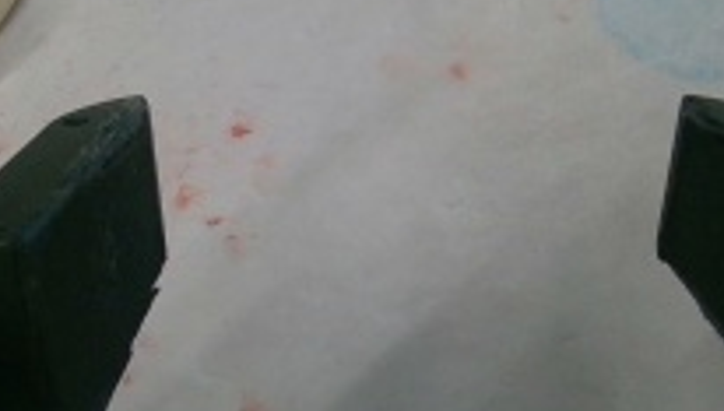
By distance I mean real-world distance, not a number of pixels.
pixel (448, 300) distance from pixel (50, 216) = 7 centimetres
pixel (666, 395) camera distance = 11 centimetres
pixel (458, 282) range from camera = 13 centimetres
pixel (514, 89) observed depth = 14 centimetres
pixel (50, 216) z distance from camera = 8 centimetres
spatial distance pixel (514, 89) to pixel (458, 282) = 4 centimetres
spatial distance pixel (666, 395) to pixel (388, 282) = 5 centimetres
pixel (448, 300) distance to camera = 13 centimetres
